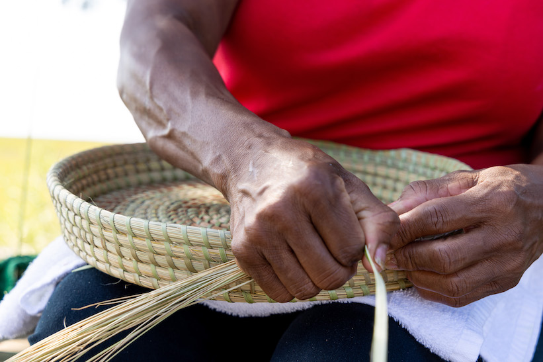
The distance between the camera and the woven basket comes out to 0.518 m.
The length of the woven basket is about 0.300 m.
